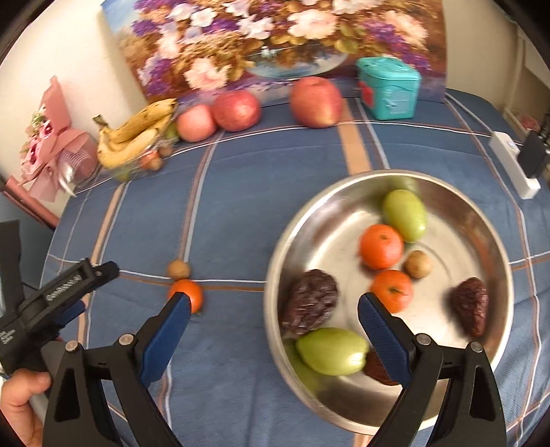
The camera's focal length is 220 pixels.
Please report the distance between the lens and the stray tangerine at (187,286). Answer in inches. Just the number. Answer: 7.5
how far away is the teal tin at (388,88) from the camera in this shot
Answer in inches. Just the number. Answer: 8.6
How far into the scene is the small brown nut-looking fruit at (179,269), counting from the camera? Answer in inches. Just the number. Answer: 8.2
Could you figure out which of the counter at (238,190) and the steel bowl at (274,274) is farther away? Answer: counter
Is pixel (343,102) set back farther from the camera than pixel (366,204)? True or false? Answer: true
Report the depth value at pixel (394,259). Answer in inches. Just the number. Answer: 6.1
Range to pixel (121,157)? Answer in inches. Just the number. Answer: 12.2
